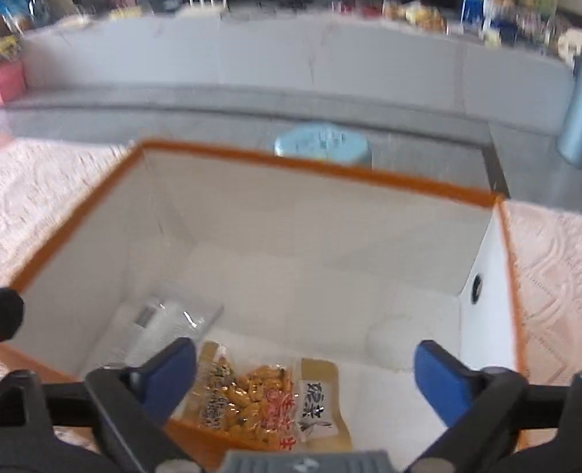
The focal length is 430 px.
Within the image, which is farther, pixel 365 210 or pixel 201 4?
pixel 201 4

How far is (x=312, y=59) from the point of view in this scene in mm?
1521

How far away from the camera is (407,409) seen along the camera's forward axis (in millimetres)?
282

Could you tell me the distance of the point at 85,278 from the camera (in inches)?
11.54

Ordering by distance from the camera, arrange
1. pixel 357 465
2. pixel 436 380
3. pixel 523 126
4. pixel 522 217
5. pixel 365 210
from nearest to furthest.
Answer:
pixel 357 465, pixel 436 380, pixel 365 210, pixel 522 217, pixel 523 126

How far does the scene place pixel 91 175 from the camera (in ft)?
1.660

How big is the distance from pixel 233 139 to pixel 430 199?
1.144m

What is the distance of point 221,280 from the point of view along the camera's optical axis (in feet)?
1.222

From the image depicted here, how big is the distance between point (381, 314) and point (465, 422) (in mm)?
280

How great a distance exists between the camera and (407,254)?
13.64 inches

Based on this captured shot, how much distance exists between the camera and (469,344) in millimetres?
301

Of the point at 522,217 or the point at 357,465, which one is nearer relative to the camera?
the point at 357,465

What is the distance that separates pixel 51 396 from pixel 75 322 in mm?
233

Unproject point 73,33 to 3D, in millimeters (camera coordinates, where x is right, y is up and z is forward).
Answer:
(-974, 900, 1601)

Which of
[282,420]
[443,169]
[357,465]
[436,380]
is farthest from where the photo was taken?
[443,169]

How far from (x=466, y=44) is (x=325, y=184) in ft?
4.375

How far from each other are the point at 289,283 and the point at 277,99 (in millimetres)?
1340

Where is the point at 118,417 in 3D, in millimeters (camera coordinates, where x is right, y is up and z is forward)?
(-32, -33, 71)

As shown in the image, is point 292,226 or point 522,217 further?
point 522,217

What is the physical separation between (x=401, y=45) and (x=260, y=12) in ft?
1.802

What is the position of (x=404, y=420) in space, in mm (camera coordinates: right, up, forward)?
(79, -128, 276)

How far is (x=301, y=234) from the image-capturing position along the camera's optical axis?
0.362 metres

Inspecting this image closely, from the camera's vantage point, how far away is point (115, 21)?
5.087 ft
